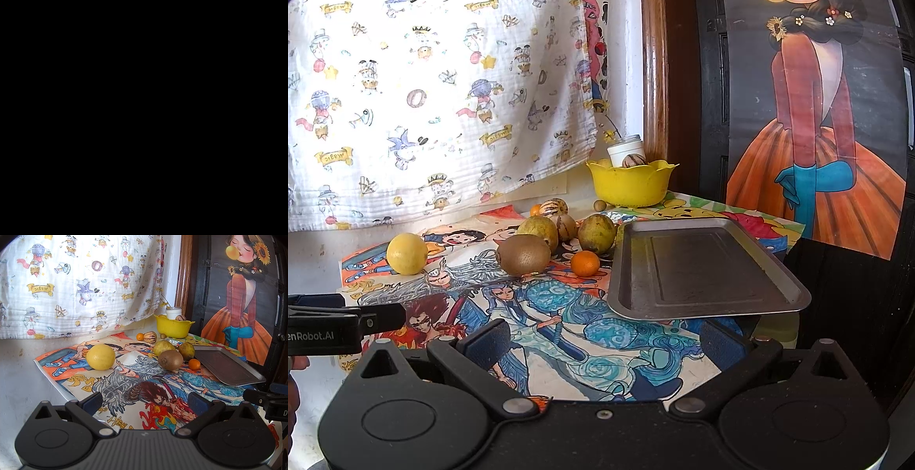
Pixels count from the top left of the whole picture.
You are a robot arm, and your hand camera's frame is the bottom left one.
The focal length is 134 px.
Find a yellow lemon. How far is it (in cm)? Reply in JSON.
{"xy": [100, 357], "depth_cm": 25.7}
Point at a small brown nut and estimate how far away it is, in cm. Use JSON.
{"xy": [163, 336], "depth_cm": 63.1}
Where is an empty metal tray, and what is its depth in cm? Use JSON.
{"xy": [227, 368], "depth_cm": 37.4}
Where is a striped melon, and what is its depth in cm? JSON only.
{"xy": [151, 337], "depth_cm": 50.0}
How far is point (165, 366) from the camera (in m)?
0.312
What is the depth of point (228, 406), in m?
0.085
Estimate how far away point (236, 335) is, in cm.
81.9
